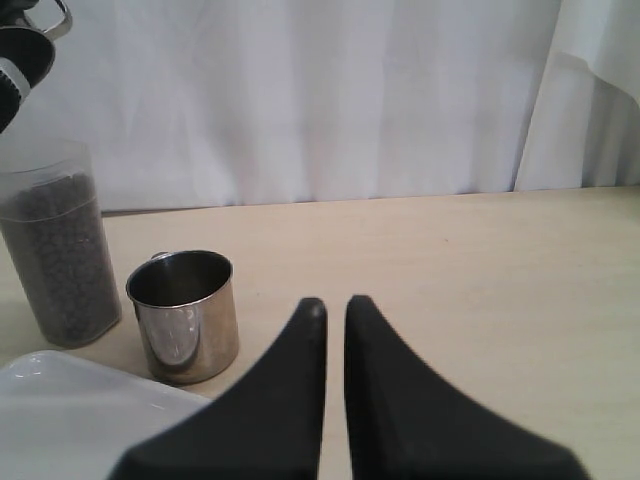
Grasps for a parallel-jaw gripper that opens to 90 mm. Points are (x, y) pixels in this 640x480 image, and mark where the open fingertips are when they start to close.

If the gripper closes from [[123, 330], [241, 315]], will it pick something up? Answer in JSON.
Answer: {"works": true}

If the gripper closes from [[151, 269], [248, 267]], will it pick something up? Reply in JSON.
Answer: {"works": false, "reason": "slips"}

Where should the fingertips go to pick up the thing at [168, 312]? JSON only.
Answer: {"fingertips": [[129, 309], [239, 306]]}

